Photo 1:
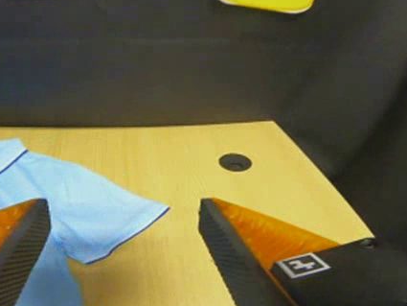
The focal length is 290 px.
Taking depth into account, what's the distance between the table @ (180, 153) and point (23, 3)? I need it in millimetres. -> Approx. 394mm
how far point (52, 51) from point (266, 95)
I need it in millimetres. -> Approx. 430mm
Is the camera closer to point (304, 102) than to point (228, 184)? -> No
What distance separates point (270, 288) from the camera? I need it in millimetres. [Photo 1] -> Approx. 84mm
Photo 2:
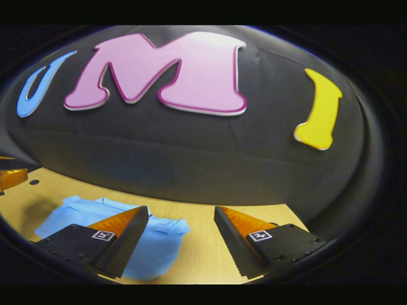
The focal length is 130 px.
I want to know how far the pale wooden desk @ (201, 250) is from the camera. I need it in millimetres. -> Approx. 212mm
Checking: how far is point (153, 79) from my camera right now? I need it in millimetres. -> Approx. 175mm
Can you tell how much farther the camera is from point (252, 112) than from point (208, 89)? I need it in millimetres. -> Approx. 30mm
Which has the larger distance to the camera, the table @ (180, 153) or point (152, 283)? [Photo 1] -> The table @ (180, 153)
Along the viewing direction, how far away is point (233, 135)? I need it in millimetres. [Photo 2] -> Approx. 259mm
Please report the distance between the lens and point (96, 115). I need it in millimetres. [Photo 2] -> Approx. 196mm
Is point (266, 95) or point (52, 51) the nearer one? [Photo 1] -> Point (52, 51)
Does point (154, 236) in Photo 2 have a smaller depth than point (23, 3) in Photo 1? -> Yes
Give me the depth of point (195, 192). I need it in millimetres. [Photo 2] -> Approx. 360mm
